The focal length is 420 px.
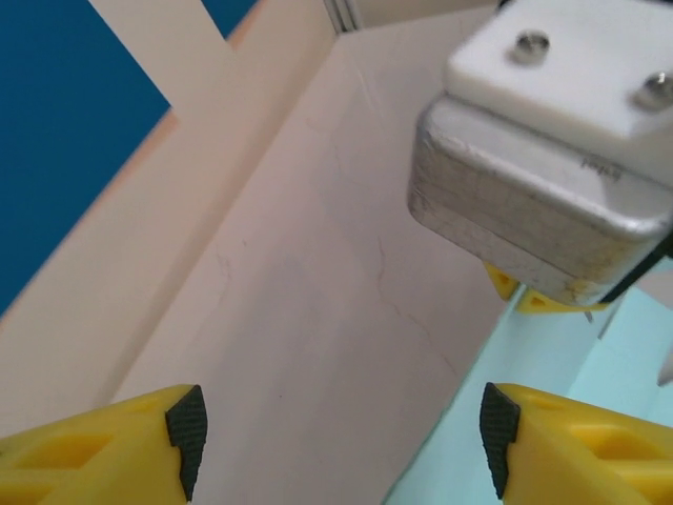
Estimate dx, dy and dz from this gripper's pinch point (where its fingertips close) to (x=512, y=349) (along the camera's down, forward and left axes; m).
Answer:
(0.008, 0.087, -0.075)

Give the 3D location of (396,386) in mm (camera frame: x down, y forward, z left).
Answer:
(100, 307, -44)

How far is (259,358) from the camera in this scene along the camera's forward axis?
368 mm

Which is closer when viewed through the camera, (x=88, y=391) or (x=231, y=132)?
(x=88, y=391)

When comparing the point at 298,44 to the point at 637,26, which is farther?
the point at 298,44

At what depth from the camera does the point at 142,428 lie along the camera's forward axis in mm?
70

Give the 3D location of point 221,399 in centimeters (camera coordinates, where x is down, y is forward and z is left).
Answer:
(12.8, 35.8, 10.0)

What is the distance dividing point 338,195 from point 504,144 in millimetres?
395

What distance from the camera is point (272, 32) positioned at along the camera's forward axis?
1.922ft

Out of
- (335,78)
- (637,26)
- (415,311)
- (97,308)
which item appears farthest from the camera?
(335,78)

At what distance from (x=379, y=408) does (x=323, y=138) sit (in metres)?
0.350

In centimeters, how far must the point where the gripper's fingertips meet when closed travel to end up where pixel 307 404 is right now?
24.8

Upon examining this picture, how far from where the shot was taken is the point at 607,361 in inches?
10.21

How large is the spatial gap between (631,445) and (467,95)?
6.4cm

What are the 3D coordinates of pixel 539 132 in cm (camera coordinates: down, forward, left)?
(-1.9, 6.4, -3.2)

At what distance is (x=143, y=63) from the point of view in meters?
0.423

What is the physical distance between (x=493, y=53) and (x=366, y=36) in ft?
2.156

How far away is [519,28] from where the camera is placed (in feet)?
0.240

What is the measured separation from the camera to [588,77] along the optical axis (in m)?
0.064

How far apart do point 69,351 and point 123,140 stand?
0.683 feet

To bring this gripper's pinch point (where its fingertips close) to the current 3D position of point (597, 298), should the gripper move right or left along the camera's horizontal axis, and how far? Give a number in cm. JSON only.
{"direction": "right", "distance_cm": 4.3}

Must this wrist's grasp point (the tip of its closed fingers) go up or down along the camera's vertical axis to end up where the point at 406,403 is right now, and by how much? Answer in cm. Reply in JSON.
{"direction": "down", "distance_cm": 7.4}

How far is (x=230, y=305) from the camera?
0.418 m

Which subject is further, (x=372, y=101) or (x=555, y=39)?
(x=372, y=101)

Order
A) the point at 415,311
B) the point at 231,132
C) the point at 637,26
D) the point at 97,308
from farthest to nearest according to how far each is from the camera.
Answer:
1. the point at 231,132
2. the point at 97,308
3. the point at 415,311
4. the point at 637,26

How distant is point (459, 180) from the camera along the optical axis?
0.071 metres

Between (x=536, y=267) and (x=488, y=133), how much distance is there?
2.5cm
